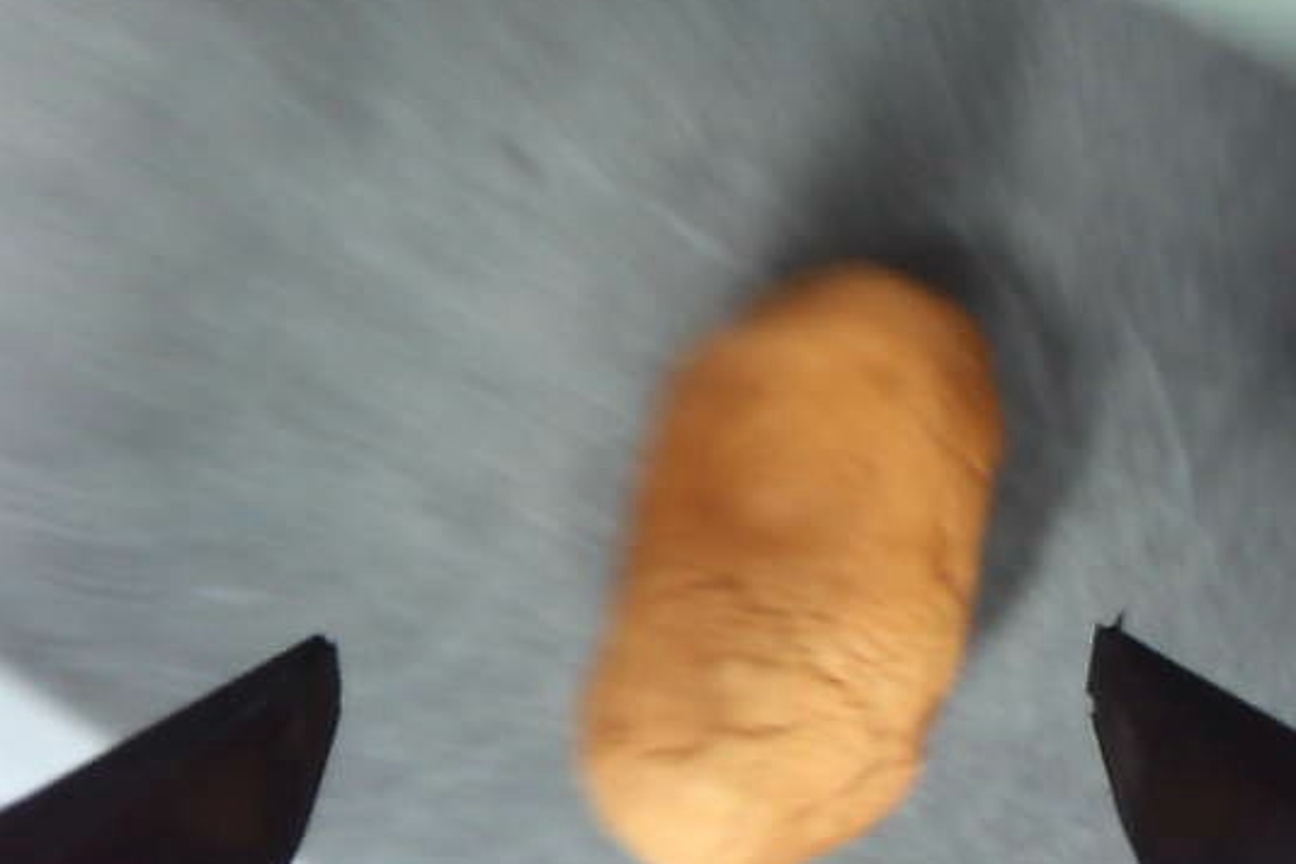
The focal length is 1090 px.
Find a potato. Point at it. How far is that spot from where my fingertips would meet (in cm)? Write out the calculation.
Where the fingertips would meet: pixel (722, 669), depth ≈ 12.3 cm
Potato: pixel (787, 629), depth ≈ 13.4 cm
Ahead = object depth − fingertip depth = 13.4 − 12.3 = 1.1 cm
Right of the fingertips ≈ 0.8 cm
Down from the fingertips ≈ -0.2 cm
Distance = √(ahead² + right² + down²) = √(1.1² + 0.8² + (-0.2)²) = 1.4 cm
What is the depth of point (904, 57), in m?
0.166
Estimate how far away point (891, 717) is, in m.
0.136
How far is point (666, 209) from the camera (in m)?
0.177
